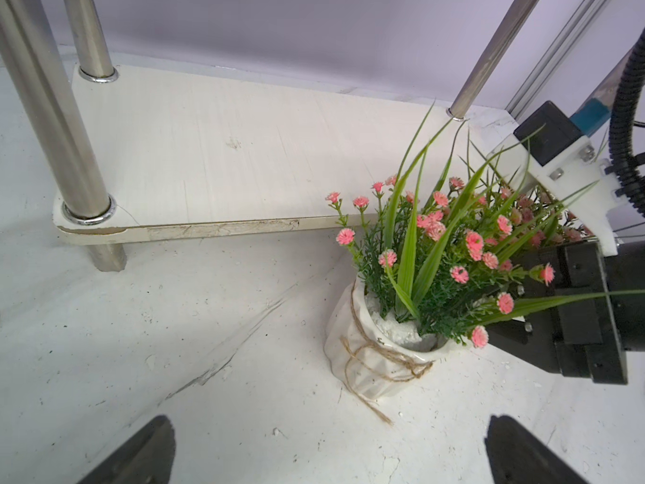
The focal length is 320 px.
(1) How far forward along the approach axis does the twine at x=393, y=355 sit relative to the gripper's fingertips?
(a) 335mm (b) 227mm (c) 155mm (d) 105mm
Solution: (d) 105mm
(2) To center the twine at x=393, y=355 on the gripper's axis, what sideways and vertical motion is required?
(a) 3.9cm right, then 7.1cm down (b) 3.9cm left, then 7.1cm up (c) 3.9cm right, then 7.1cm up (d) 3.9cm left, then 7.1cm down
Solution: (a) 3.9cm right, then 7.1cm down
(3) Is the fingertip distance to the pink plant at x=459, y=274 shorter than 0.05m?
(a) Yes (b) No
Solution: (b) No
